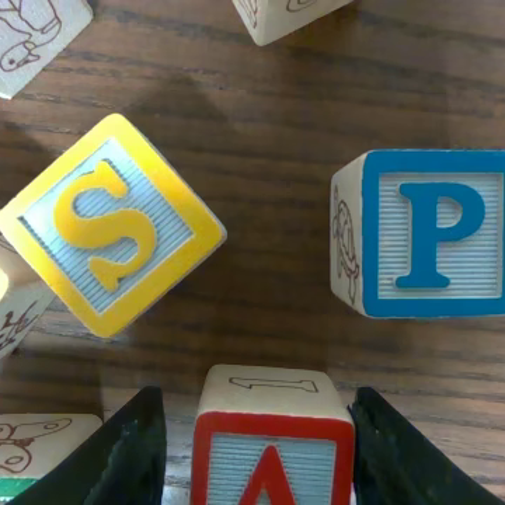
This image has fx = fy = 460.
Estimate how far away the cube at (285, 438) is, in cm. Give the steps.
Real span ≈ 2.8 cm
Edges: (195, 434), (353, 442)
Apparent span = sqrt((353 - 195)^2 + (442 - 434)^2) = 158 px
Distance = focal length * real span / apparent span = 460 * 2.8 / 158 = 8.2 cm
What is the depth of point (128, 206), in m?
0.08
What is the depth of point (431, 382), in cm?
11.3
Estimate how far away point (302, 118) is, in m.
0.11
